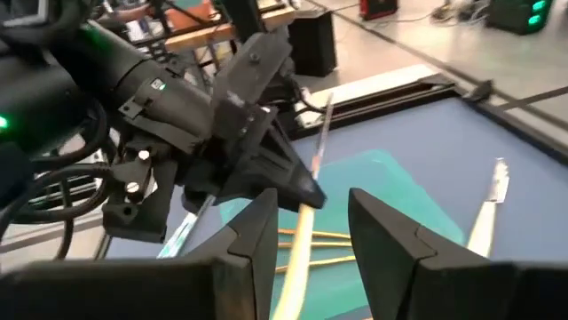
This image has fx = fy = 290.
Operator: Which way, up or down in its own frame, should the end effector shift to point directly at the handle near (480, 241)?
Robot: down
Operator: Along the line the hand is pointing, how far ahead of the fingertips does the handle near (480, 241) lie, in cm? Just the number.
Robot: 19.6
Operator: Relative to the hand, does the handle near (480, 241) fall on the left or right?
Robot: right
